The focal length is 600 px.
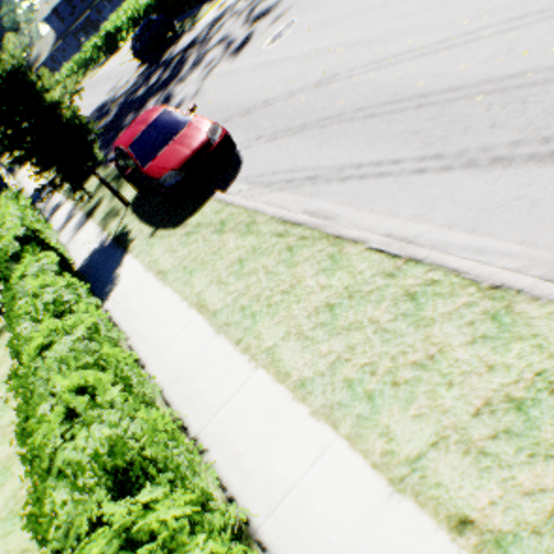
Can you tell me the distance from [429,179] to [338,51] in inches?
264

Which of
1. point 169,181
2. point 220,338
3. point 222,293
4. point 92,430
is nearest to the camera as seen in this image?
point 92,430

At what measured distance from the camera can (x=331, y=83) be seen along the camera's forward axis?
12213mm

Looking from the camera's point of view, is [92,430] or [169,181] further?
[169,181]

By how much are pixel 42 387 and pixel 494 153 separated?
223 inches

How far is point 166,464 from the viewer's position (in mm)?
4852

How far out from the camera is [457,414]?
4.86 meters

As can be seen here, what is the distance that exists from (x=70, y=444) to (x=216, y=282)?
4502mm

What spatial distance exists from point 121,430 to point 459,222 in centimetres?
415

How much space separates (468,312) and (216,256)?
5229mm

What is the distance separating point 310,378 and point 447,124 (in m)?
4.05

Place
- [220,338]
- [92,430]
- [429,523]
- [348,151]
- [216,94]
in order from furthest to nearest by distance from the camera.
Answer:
[216,94], [348,151], [220,338], [92,430], [429,523]

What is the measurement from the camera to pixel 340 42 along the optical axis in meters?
13.6

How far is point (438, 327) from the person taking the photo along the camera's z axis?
5.64 m

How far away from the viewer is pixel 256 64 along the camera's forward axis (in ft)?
57.1

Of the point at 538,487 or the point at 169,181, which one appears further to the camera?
the point at 169,181

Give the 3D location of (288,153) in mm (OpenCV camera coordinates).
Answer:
(153, -2265, 11275)

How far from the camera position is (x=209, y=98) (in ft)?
61.0

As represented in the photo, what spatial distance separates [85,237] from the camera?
16970 mm

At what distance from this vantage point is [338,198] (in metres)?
8.83

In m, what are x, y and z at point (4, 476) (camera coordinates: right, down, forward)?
(-4.73, 3.45, 9.84)

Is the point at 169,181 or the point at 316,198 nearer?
the point at 316,198

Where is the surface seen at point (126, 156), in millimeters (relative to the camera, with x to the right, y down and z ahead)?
(-3546, -2776, 13836)
